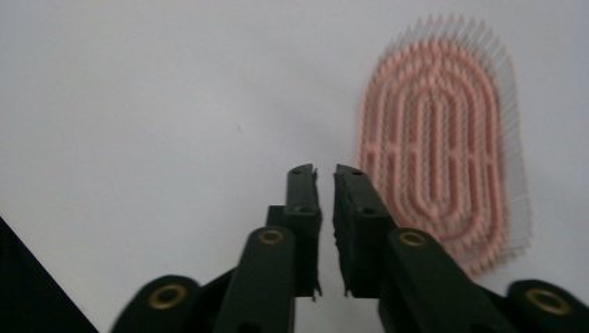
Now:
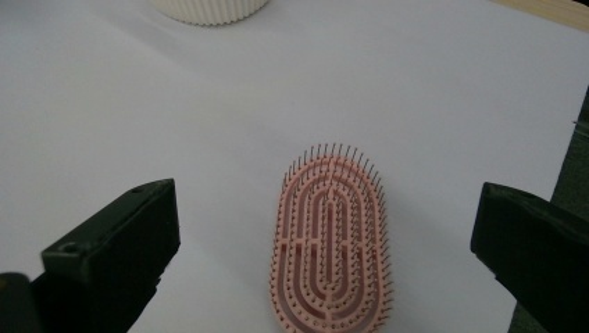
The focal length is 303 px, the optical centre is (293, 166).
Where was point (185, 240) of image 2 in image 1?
[246, 144]
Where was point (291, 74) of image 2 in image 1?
out of view
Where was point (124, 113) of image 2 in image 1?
out of view
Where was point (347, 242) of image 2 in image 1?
[457, 150]
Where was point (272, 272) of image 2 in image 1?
hidden
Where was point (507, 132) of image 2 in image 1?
out of view
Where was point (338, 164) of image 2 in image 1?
[445, 50]
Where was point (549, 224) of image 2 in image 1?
on the gripper
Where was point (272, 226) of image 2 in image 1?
[354, 130]
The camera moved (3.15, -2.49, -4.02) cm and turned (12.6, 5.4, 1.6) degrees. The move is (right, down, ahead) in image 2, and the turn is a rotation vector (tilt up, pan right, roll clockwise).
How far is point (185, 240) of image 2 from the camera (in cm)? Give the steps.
In image 1: (246, 144)
Lens distortion: small
Corrected for the turn = (246, 144) rotated by (-12.6, -5.4, -1.6) degrees = (216, 213)
Parallax in x = 216 - 185 = 31 px
Pixels from centre = 216 - 293 = -77 px
Depth = (focal length · move right - pixels from centre · move ahead) / parallax = (303 · 3.15 - (-77) · (-4.02)) / 31 = (954.45 - 309.54) / 31 = 644.91 / 31 = 20.8 cm
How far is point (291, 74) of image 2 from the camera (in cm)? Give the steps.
In image 1: out of view, so can't triangulate
Depth by eye ≈ 27.6 cm
